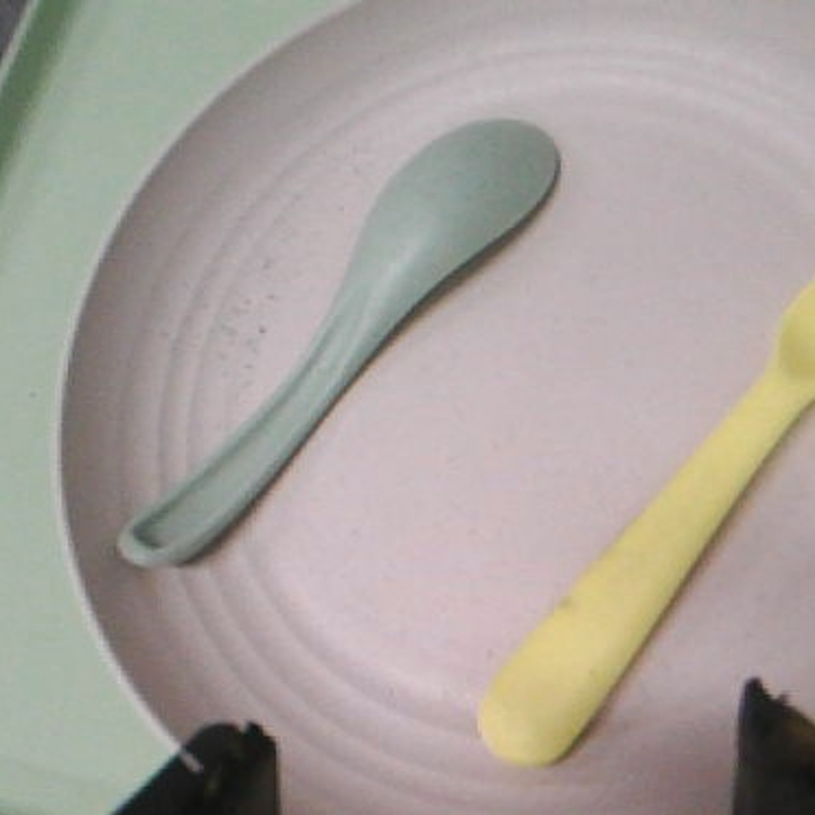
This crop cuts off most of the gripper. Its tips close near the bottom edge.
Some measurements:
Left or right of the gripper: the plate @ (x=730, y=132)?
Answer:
Right.
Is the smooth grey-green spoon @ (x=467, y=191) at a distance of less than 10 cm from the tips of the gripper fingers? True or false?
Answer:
False.
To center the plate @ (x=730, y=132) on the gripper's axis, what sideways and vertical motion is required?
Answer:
5.9 cm right, 6.2 cm up.
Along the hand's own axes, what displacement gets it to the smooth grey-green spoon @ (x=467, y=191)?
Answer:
0.7 cm left, 4.9 cm up, 17.8 cm forward.
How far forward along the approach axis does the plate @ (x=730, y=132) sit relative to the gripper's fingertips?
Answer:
18.8 cm.
